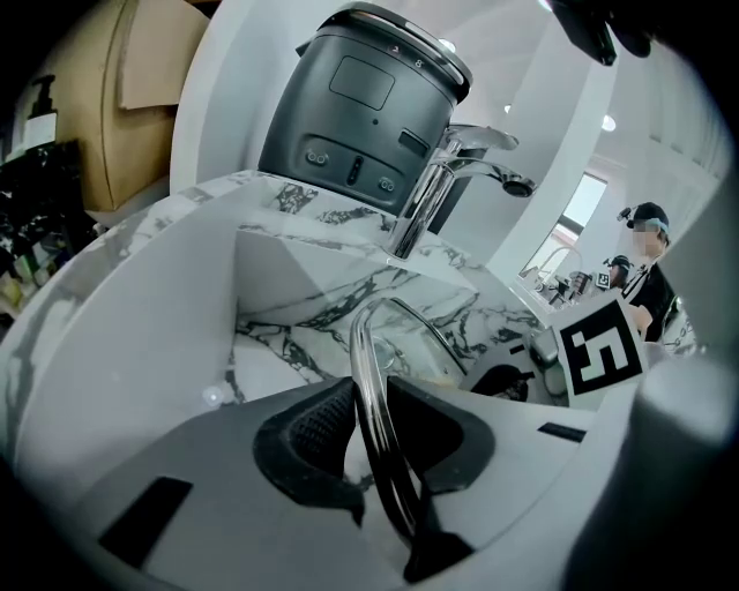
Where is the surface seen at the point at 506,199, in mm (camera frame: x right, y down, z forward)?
(391, -269, 380)

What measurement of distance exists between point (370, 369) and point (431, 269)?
8.43 inches

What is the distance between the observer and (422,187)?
0.629ft

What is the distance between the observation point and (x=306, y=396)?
0.232 feet

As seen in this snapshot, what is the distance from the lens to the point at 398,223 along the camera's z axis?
22.4 cm

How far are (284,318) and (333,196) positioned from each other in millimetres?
178

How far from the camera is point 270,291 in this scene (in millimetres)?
193

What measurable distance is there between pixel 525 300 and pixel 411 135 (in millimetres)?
694

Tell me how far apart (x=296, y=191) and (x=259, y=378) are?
0.230 meters

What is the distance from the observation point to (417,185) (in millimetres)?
196

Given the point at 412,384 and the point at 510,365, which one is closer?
the point at 412,384

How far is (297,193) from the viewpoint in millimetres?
197

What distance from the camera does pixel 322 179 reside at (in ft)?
1.493

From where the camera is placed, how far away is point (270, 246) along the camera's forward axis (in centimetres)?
15.8

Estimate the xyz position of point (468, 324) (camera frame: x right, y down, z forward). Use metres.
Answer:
(0.209, 0.065, 0.331)

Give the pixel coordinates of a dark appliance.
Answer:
(371, 104)

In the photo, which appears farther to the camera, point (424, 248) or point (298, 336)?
point (424, 248)

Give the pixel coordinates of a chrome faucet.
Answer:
[445,186]

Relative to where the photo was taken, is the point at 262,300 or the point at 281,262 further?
the point at 262,300
